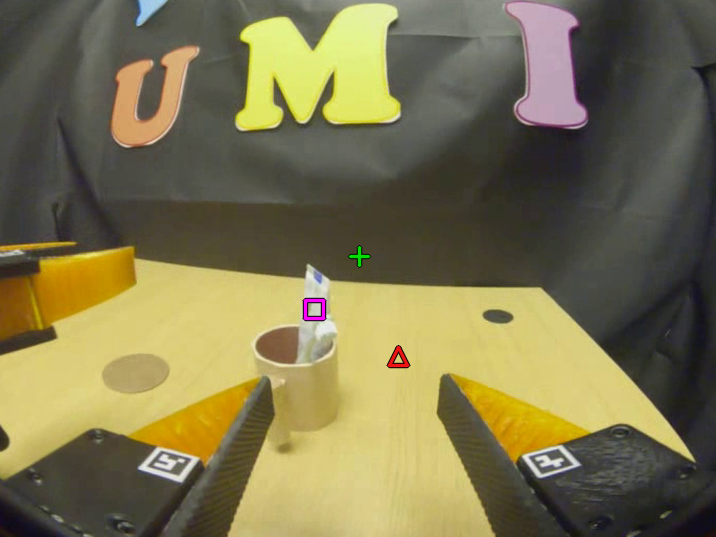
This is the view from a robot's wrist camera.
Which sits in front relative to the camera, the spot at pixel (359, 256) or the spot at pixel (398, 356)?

the spot at pixel (398, 356)

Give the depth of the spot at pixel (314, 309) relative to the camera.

about 27.9 cm

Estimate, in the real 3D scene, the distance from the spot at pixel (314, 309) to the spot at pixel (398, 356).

about 20.8 cm

